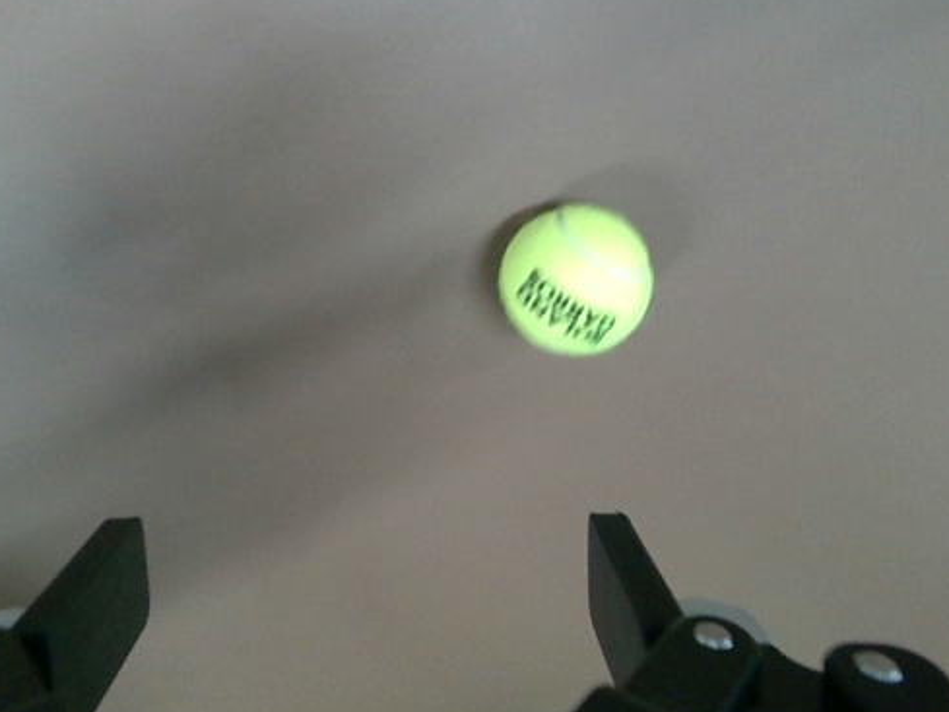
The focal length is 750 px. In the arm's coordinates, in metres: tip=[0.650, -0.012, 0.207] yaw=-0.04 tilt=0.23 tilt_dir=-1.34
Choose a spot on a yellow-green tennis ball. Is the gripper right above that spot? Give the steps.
Yellow-green tennis ball: at (575, 266)
Spot straight below the gripper: (363, 233)
Offset right in the image ≈ 0.089 m
Offset up in the image ≈ 0.000 m
Image right, in the arm's axes = (cos(yaw), sin(yaw)) = (cos(-0.04), sin(-0.04)) = (0.999, -0.040)
Image up, in the arm's axes = (-sin(yaw), cos(yaw)) = (0.040, 0.999)
Move = offset right × image right + offset up × image up = 0.089 × (0.999, -0.040) + 0.000 × (0.040, 0.999) = (0.089, -0.004) m
Target = tip + move = (0.650, -0.012) + (0.089, -0.004) = (0.739, -0.016) m
Distance to move = √(0.089² + (-0.004)²) = 0.089 m
Lined up (within 0.02 m)? 0.089 ≥ 0.02, so no
